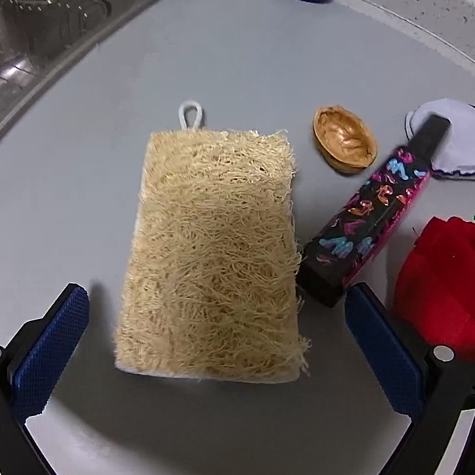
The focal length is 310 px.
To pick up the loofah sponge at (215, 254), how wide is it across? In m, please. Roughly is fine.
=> 0.06 metres.
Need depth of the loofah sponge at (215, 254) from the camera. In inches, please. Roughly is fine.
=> 4 inches.
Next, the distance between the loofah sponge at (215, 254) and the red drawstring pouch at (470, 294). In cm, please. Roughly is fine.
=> 9 centimetres.
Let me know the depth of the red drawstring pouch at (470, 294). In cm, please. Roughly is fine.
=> 8 centimetres.
